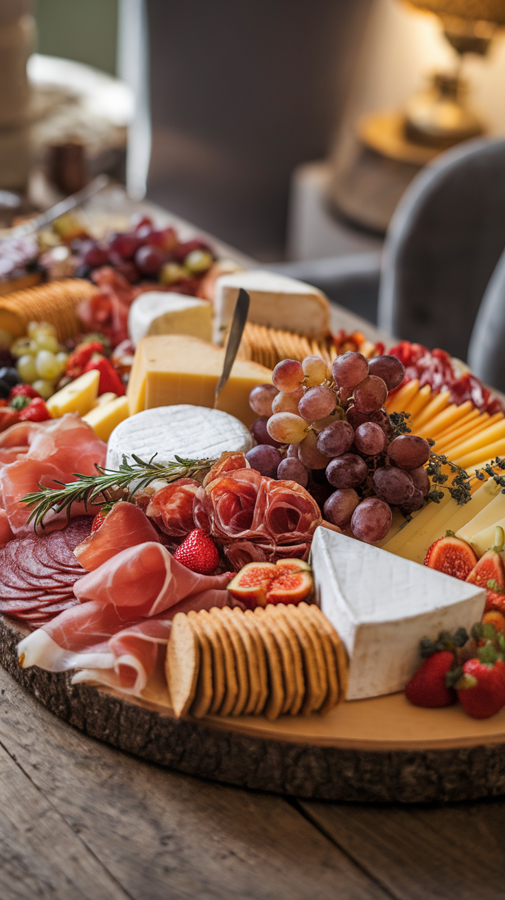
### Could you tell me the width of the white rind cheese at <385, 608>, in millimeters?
93 millimeters

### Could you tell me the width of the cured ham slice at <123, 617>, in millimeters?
75 millimeters

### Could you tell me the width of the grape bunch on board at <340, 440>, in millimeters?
108 millimeters

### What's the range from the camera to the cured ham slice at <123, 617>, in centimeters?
80.1 centimeters

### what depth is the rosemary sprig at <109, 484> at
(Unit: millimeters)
864 millimeters

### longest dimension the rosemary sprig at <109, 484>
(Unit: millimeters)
137 millimeters

